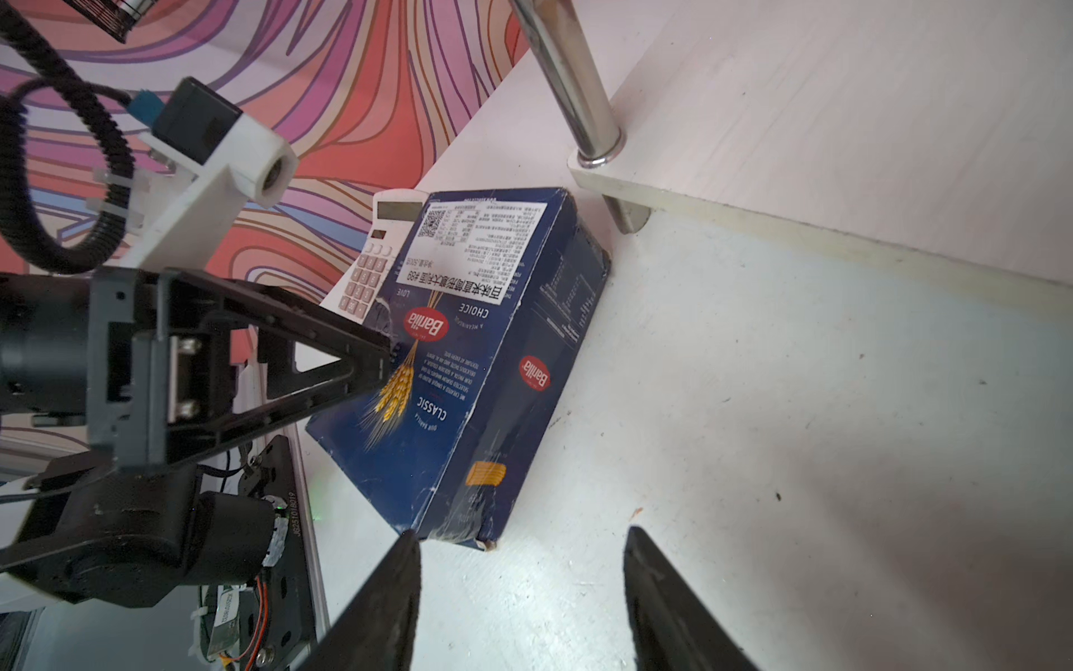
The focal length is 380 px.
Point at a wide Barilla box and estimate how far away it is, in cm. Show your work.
Position in the image: (482, 308)
Edges: (387, 520), (528, 188)
Apparent size = √((528 - 387)² + (520 - 188)²) = 361 px
Physical size ≈ 19.7 cm
Depth = focal length × physical size / apparent size = 380 × 19.7 / 361 = 20.7 cm
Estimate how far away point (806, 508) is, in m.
0.163
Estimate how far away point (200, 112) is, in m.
0.173
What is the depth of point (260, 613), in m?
0.288
